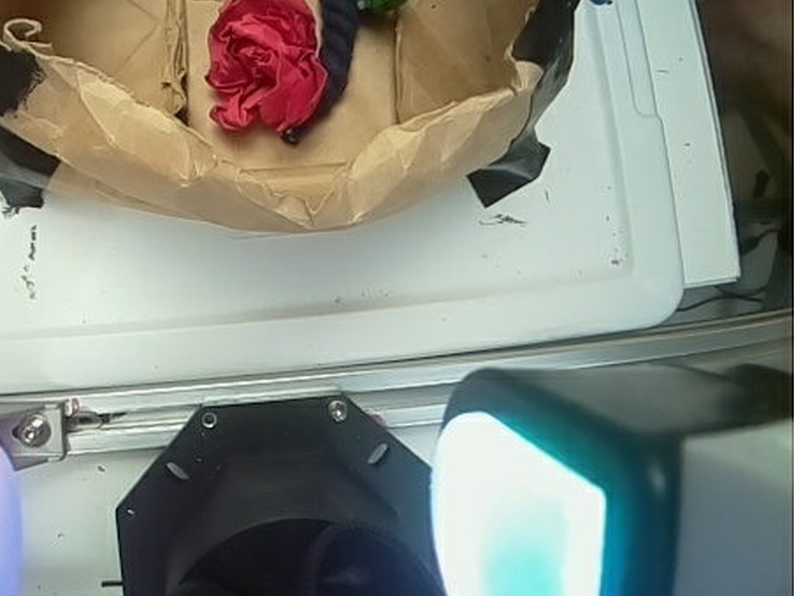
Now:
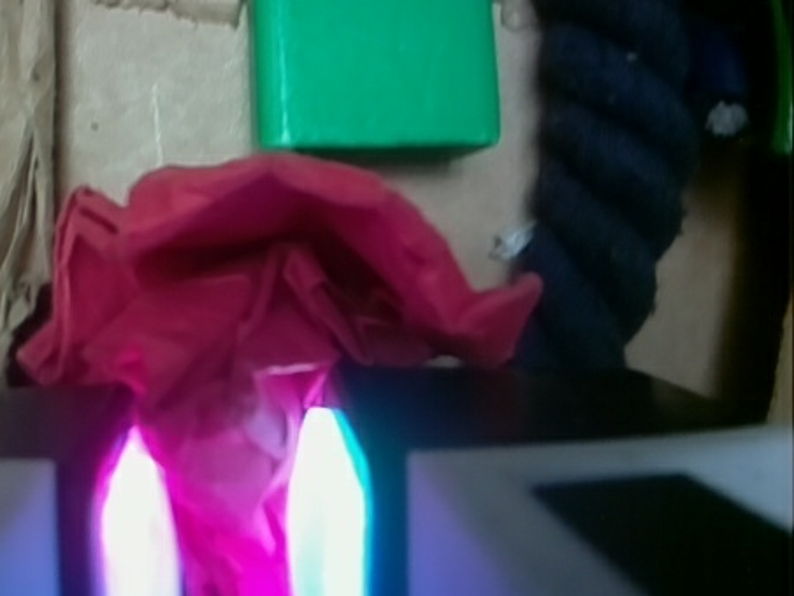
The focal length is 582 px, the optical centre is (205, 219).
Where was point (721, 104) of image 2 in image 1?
[359, 0]
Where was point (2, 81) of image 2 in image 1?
[169, 20]
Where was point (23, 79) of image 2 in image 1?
[176, 18]
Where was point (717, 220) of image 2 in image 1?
[384, 40]
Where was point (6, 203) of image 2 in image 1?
[174, 49]
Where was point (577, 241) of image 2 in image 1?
[327, 41]
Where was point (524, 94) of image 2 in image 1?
[316, 11]
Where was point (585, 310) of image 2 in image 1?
[330, 56]
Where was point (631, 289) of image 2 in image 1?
[341, 49]
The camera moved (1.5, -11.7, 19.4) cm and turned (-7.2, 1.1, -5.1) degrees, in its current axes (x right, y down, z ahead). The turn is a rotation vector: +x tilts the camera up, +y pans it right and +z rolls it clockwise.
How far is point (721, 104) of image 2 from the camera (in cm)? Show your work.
In image 1: (359, 0)
Lens distortion: too large to triangulate
Depth by eye ≈ 6.6 cm
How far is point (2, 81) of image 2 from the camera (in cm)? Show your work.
In image 1: (169, 20)
Lens distortion: small
With the camera's turn undone = (169, 20) rotated by (7.2, -1.1, 5.1) degrees = (178, -69)
Parallax in x = 178 - 2 = 176 px
Pixels from centre = 178 - 205 = -27 px
Depth = (focal length × move right - pixels from centre × move ahead) / parallax = (582 × 1.5 - (-27) × 19.4) / 176 = (873 - (-523.8)) / 176 = 1396.8 / 176 = 7.9 cm
